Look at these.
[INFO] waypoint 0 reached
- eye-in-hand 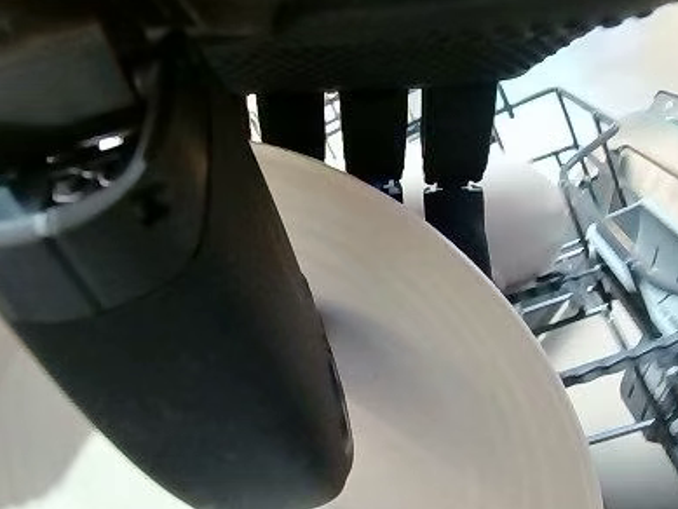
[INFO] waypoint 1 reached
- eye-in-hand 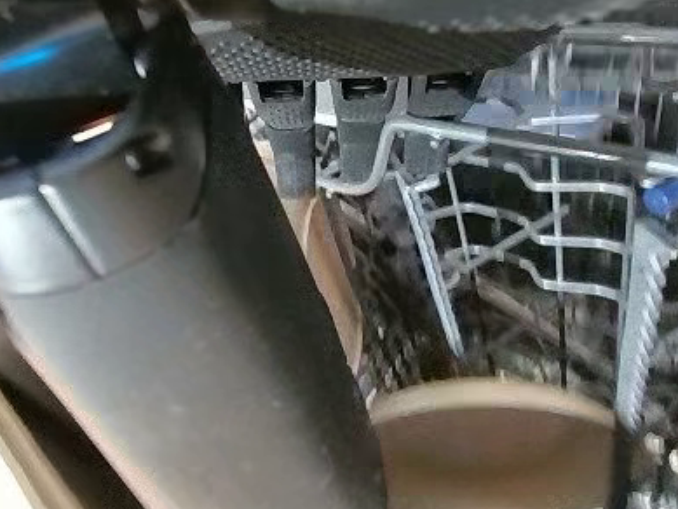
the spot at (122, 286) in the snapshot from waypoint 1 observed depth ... 5.7cm
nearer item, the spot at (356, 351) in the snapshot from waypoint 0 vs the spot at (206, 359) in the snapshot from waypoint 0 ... the spot at (206, 359) in the snapshot from waypoint 0
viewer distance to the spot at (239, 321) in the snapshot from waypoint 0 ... 6.2cm
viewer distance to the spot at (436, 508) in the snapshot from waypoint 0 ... 12.3cm
